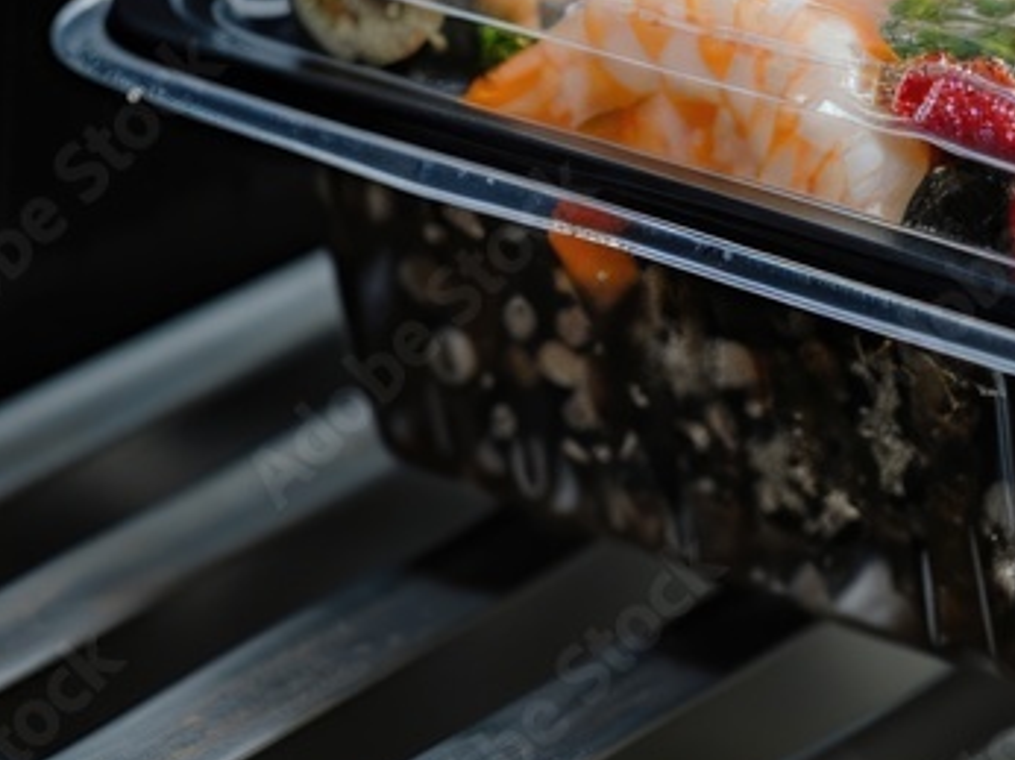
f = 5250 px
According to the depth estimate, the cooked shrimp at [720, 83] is 0.486 m from the camera.
